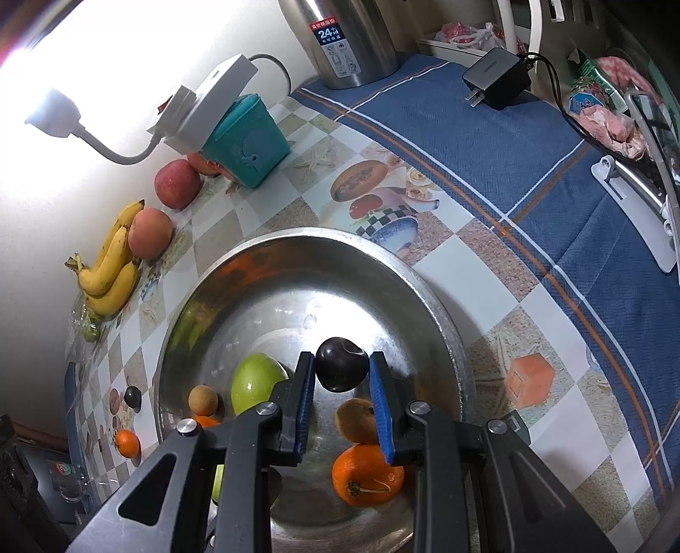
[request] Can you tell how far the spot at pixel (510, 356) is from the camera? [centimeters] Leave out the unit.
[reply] 11.9
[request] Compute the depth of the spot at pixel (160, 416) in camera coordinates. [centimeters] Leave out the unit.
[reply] 16.4
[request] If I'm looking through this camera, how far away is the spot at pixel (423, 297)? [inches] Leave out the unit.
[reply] 4.7
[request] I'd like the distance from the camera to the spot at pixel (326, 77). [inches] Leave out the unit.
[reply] 11.5
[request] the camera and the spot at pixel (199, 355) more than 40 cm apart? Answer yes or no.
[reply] No.
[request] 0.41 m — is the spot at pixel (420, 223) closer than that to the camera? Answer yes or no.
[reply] Yes.
